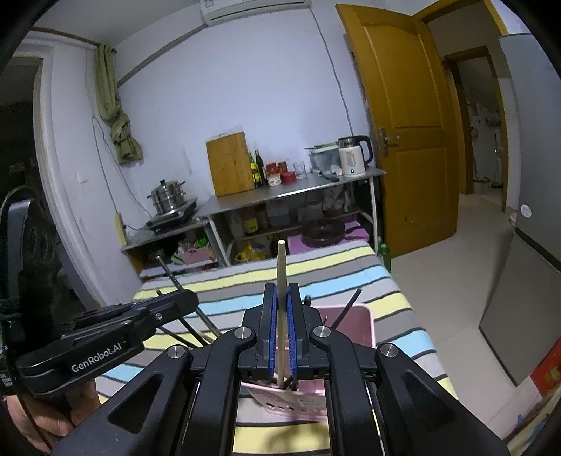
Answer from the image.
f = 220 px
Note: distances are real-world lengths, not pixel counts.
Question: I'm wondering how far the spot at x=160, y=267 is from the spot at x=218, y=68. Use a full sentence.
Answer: The Euclidean distance from the spot at x=218, y=68 to the spot at x=160, y=267 measures 156.6 cm.

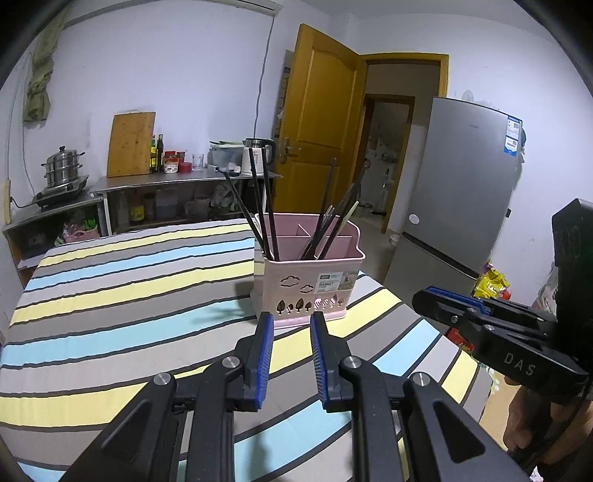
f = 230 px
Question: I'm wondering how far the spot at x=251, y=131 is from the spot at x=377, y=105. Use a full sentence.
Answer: The Euclidean distance from the spot at x=377, y=105 to the spot at x=251, y=131 measures 239.3 cm.

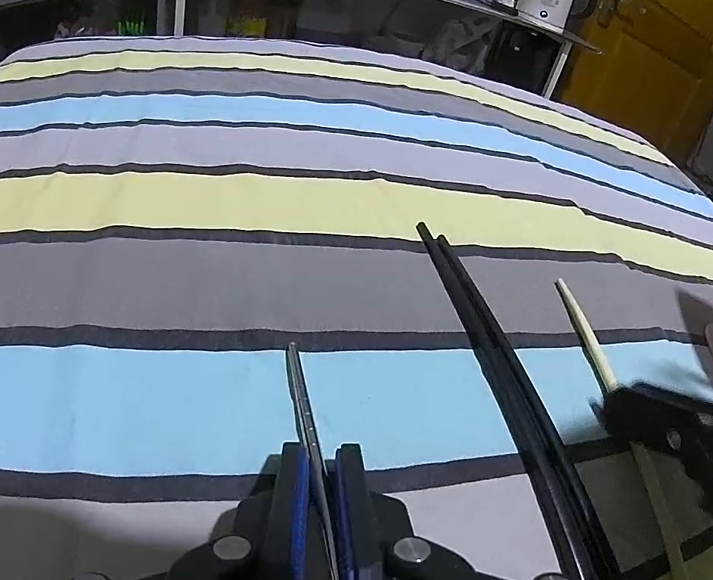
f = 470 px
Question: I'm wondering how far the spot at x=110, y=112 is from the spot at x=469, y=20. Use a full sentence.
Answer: The Euclidean distance from the spot at x=469, y=20 to the spot at x=110, y=112 measures 133.4 cm.

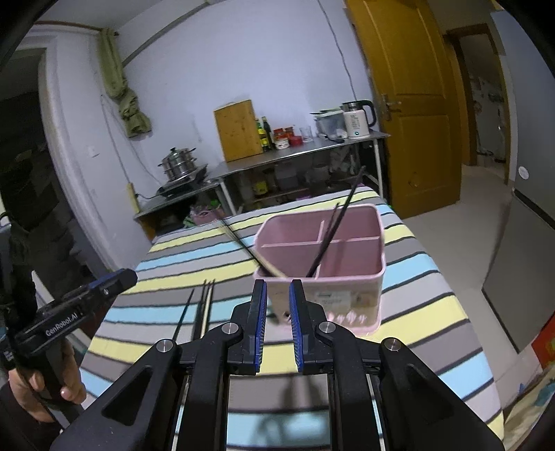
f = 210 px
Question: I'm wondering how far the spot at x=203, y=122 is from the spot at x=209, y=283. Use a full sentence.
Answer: The Euclidean distance from the spot at x=209, y=283 to the spot at x=203, y=122 measures 149.5 cm.

